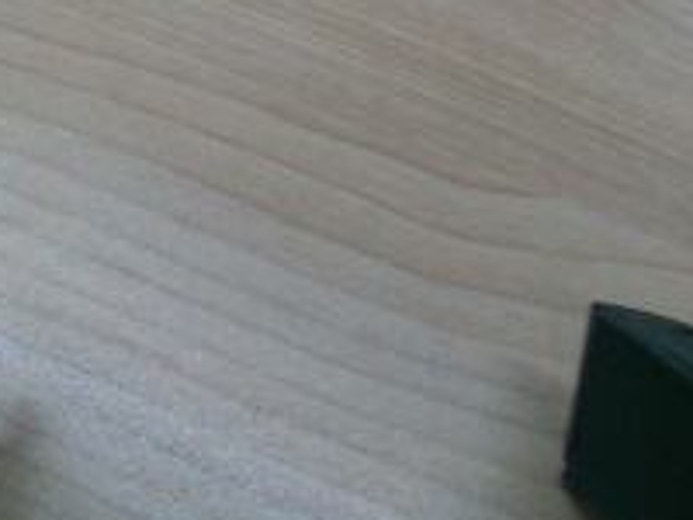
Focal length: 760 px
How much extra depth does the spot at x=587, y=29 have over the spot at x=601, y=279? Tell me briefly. Just about 2.7 centimetres.
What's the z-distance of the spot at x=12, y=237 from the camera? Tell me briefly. Close to 11.4 centimetres.
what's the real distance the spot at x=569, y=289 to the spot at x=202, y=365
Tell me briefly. It's about 5.9 centimetres.
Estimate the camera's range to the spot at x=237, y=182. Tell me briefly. Close to 12.5 centimetres.
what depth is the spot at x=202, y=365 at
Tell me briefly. 10.9 centimetres from the camera.
